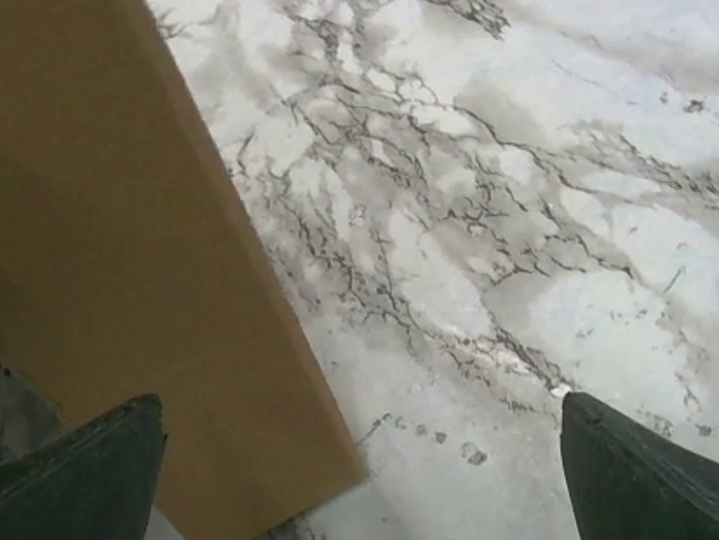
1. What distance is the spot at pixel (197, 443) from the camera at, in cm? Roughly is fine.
19 cm
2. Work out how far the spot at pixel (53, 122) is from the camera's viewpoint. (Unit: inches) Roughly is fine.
5 in
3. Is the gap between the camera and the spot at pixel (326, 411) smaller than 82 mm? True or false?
False
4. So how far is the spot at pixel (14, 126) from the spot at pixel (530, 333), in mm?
178 mm
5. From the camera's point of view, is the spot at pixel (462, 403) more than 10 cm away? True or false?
True
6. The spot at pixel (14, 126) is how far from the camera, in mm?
125 mm
